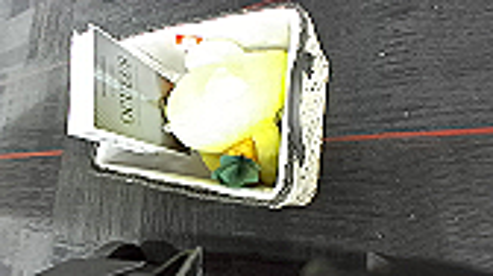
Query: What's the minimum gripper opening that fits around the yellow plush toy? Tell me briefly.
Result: Just about 6.8 in.
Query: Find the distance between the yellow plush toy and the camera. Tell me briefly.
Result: Somewhere near 14.6 in.
